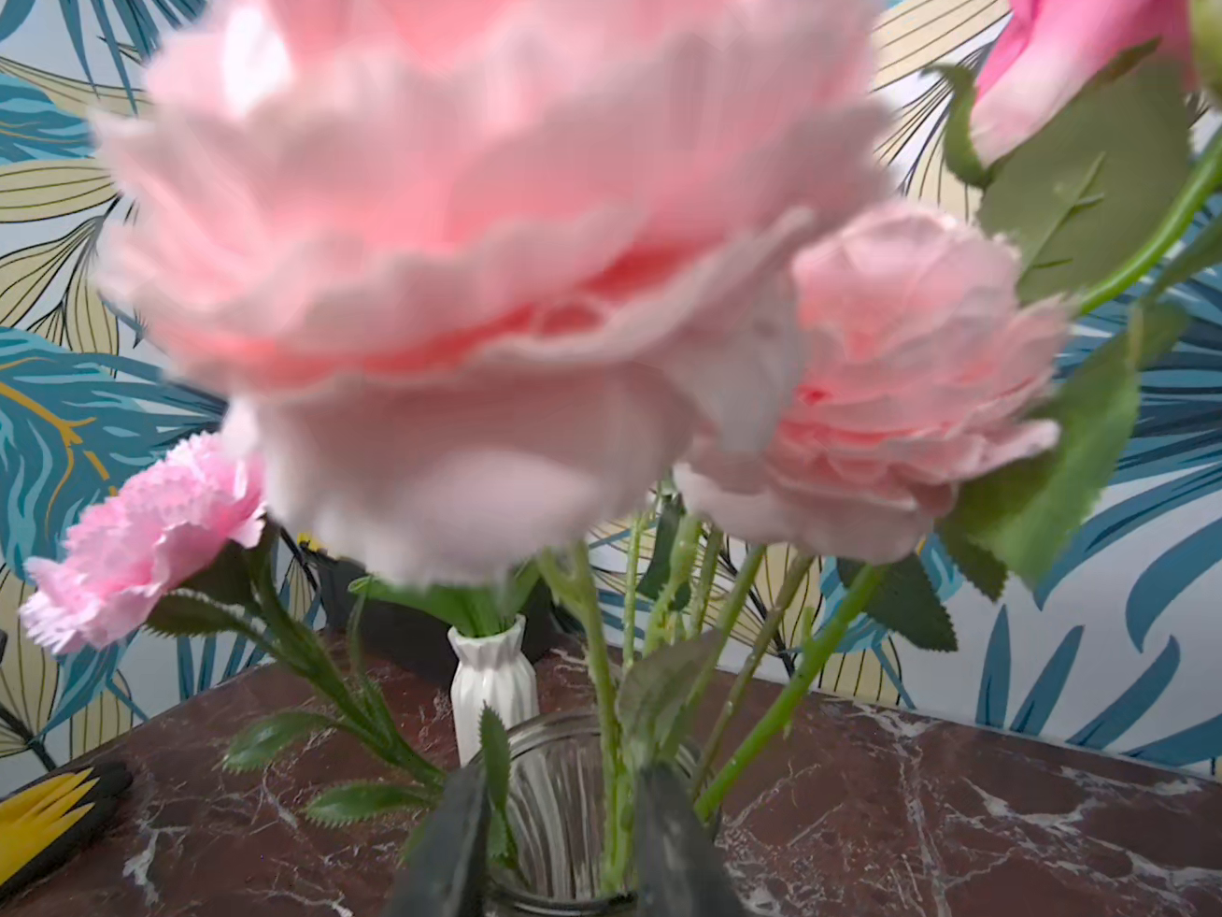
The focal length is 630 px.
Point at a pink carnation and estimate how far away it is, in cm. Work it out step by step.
Pixel: (145, 535)
Opposite edges: (117, 493), (181, 583)
Size in the image = sqrt((181 - 117)^2 + (583 - 493)^2) = 110 px
Physical size ≈ 3.0 cm
Depth = focal length * physical size / size in the image = 630 * 3.0 / 110 = 17.2 cm
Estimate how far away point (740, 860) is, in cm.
46.2
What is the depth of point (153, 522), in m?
0.160
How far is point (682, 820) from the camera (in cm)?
7.9
